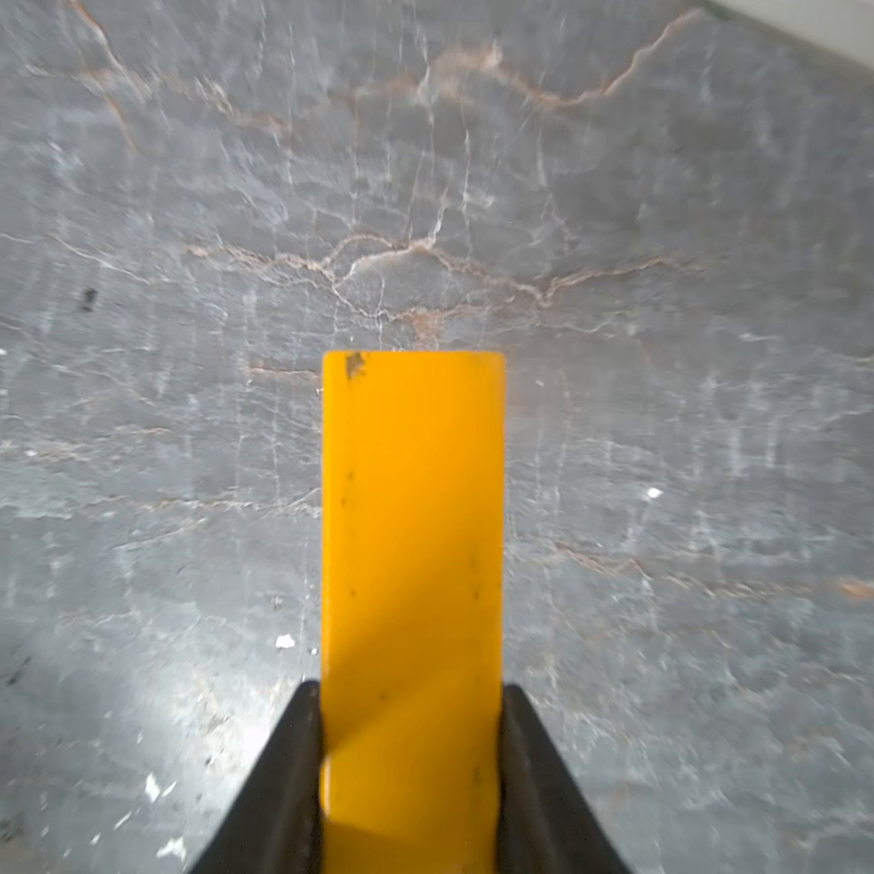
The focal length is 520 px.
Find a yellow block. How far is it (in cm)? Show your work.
Pixel: (413, 409)
Opposite edges: (322, 612), (500, 613)
Apparent span = √((500 − 322)² + (613 − 612)²) = 178 px
Actual span ≈ 2.7 cm
Depth = focal length × actual span ÷ apparent span = 520 × 2.7 ÷ 178 = 7.9 cm
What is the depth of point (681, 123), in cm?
18.8
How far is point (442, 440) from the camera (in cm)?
7.7
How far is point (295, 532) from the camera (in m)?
0.194
